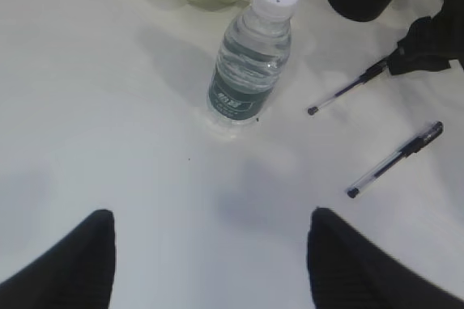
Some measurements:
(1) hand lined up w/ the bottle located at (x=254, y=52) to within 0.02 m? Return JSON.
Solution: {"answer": false}
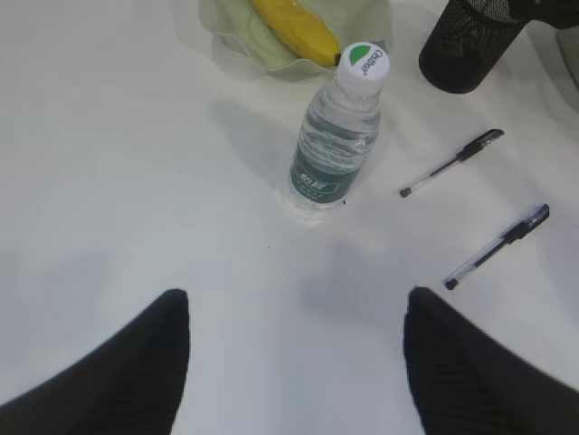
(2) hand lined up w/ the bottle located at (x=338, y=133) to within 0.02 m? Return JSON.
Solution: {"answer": false}
